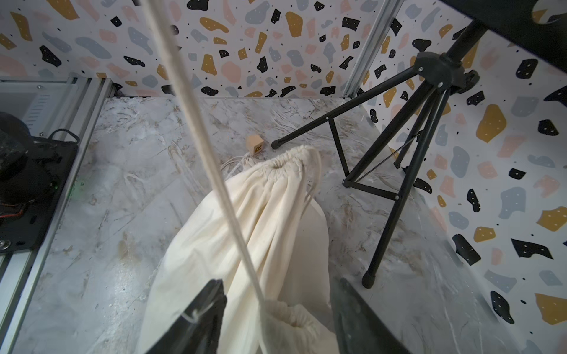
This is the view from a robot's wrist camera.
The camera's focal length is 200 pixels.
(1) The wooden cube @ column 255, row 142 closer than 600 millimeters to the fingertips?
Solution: Yes
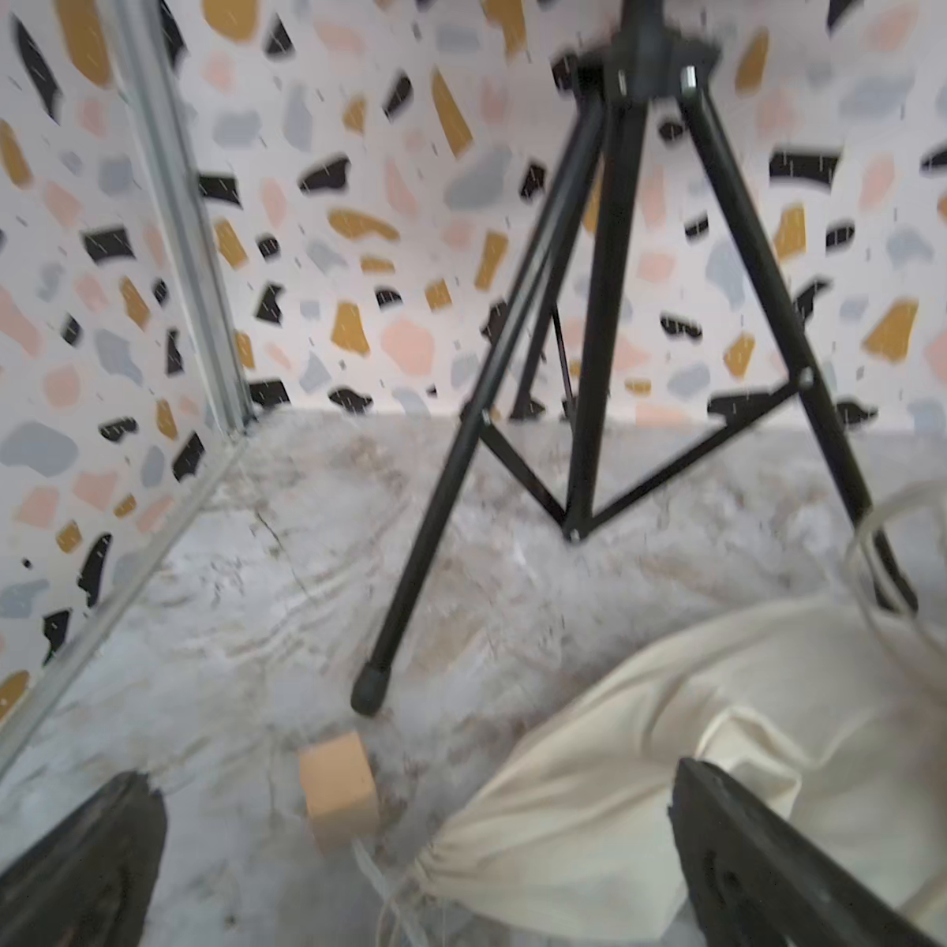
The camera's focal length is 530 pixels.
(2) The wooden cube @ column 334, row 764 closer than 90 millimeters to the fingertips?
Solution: No
